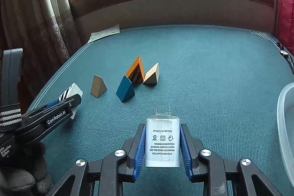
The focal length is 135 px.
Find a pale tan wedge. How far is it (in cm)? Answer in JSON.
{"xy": [152, 75], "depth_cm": 23.0}
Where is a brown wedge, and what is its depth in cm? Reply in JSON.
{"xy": [97, 86], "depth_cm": 23.5}
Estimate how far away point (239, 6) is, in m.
0.408
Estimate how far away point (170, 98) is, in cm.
21.5
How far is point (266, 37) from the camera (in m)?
0.360
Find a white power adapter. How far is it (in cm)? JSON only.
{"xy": [162, 142], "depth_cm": 10.3}
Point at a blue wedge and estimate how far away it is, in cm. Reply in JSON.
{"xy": [125, 89], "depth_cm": 21.8}
